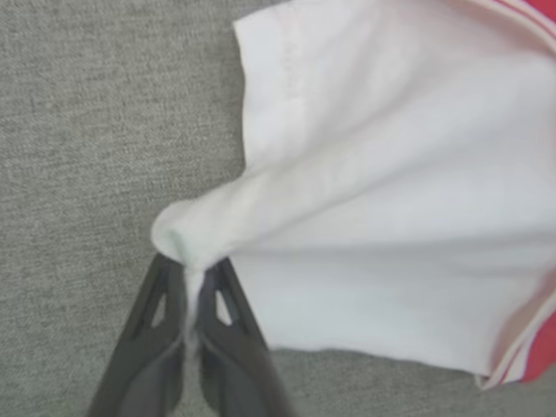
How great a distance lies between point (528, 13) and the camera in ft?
0.528

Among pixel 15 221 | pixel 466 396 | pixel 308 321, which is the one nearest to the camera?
pixel 15 221

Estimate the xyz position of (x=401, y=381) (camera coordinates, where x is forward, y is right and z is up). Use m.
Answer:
(0.154, 0.036, -0.051)

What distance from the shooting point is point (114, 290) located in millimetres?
123

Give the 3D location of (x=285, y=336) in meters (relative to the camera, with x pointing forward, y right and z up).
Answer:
(0.140, 0.002, -0.036)

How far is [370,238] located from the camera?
139mm

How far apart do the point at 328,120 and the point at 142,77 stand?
0.053m

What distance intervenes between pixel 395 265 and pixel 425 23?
7.1 centimetres

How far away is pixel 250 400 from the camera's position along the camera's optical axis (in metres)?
0.071

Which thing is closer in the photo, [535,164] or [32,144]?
[32,144]

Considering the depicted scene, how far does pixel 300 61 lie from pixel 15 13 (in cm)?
7.8

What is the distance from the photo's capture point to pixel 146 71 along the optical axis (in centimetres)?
12.7

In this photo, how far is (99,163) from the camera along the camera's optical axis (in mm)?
122

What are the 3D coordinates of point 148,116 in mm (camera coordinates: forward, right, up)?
(127, -34, 25)

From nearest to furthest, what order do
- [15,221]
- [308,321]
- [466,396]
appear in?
[15,221] → [308,321] → [466,396]

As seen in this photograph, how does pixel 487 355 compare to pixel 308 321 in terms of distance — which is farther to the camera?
pixel 487 355

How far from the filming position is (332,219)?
0.136m

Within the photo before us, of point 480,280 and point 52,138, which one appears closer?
point 52,138

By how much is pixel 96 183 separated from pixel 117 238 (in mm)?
15

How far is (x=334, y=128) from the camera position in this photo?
0.471 ft

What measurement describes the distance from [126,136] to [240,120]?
32mm

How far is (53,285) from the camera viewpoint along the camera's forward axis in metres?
0.117

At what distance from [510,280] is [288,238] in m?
0.074
